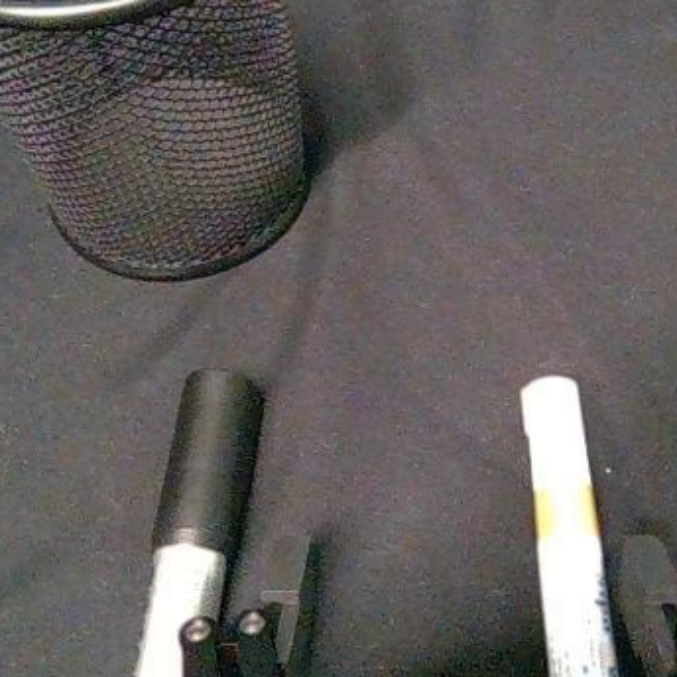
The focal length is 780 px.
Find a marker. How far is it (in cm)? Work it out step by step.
Pixel: (569, 536)
Edges: (539, 562), (603, 554)
Span in pixels = sqrt((603 - 539)^2 + (562 - 554)^2) = 64 px
True span: about 1.5 cm
Depth = focal length * true span / span in pixels = 780 * 1.5 / 64 = 18.3 cm
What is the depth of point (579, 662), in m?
0.166
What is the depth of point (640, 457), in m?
0.208
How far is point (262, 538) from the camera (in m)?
0.193
